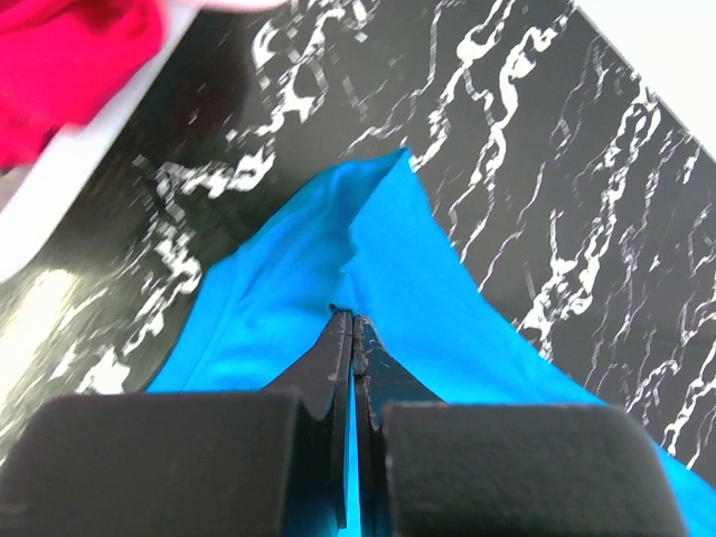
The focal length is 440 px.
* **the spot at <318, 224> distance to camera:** 26 cm.
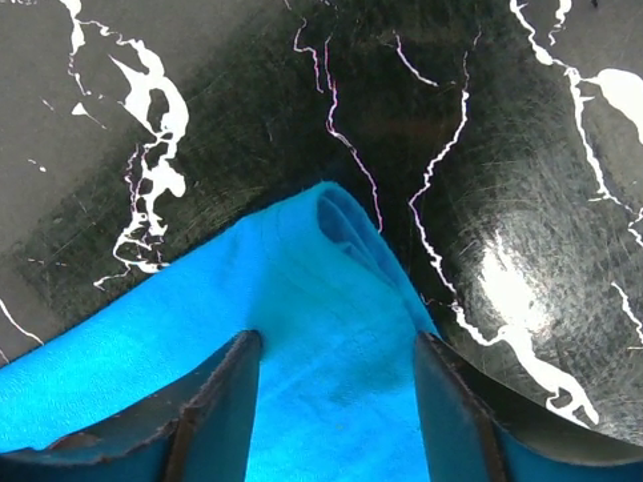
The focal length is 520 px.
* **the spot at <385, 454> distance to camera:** 17 cm.
